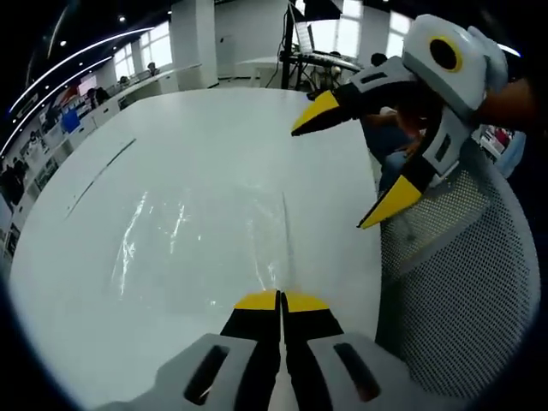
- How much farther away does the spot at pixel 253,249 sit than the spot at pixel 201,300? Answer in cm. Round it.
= 4
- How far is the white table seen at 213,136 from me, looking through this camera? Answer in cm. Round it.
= 35
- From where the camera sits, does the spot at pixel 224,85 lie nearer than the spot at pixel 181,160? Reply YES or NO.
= NO
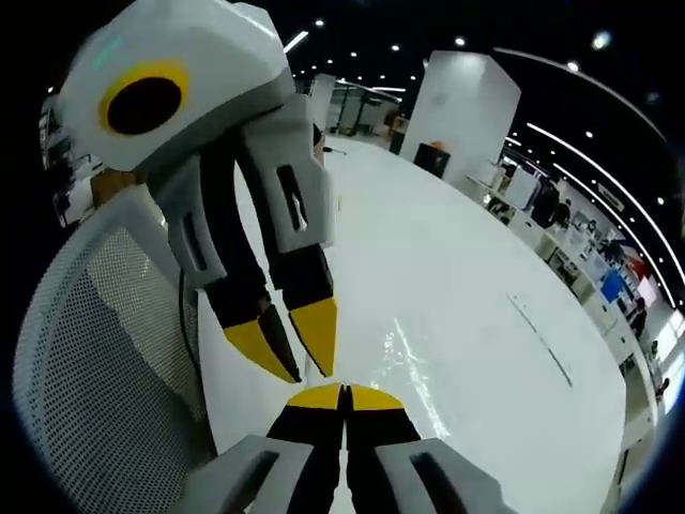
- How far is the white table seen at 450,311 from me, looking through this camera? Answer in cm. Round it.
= 34
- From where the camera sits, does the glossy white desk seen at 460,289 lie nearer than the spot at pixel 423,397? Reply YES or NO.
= NO
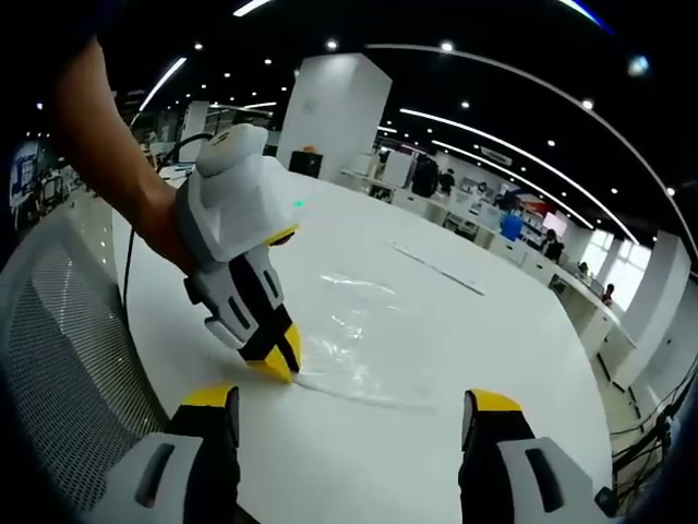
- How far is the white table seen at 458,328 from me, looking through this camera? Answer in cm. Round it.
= 36
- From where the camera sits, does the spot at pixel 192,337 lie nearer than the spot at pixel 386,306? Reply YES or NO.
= YES
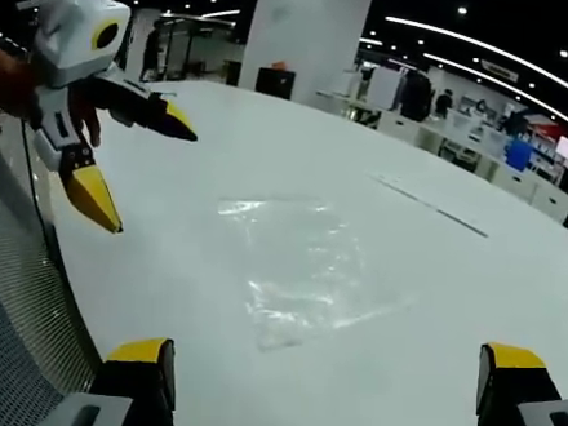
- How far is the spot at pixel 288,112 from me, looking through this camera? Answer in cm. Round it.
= 107
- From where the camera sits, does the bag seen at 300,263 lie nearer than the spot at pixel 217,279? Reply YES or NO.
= NO
